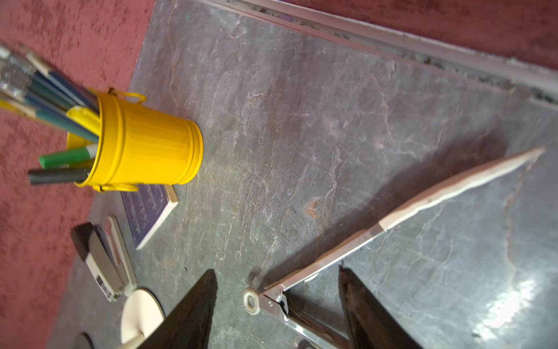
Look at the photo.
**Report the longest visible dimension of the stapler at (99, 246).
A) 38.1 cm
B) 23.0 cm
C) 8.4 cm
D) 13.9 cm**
D)

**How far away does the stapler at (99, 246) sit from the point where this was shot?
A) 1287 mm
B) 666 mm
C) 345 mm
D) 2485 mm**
C)

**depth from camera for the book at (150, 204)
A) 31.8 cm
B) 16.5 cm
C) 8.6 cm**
A)

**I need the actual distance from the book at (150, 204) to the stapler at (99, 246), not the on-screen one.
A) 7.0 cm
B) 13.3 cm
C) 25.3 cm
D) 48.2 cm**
B)

